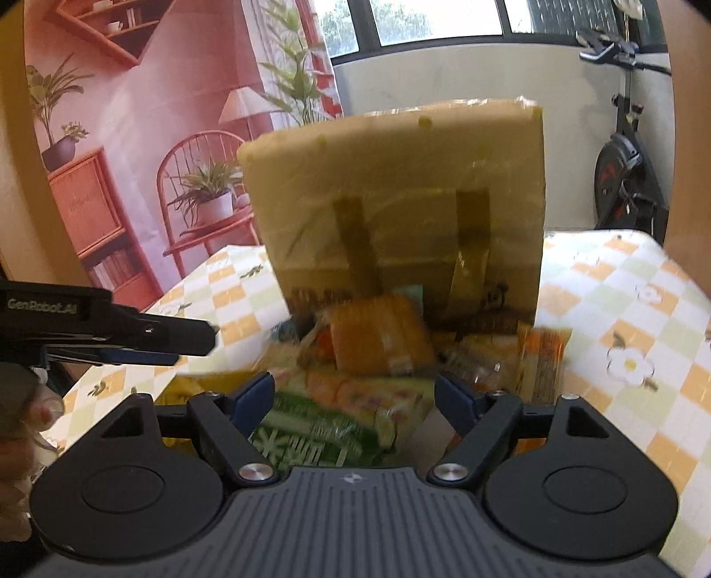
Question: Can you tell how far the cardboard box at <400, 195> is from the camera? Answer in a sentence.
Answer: It's 273 millimetres away.

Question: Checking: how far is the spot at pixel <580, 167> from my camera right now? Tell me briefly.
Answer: Around 1312 millimetres.

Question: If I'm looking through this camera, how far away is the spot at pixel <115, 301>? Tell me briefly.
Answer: Somewhere near 884 millimetres.

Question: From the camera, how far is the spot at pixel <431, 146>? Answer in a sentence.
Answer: The spot at pixel <431, 146> sits about 238 millimetres away.

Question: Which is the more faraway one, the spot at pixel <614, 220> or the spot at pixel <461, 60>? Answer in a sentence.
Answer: The spot at pixel <461, 60> is further away.

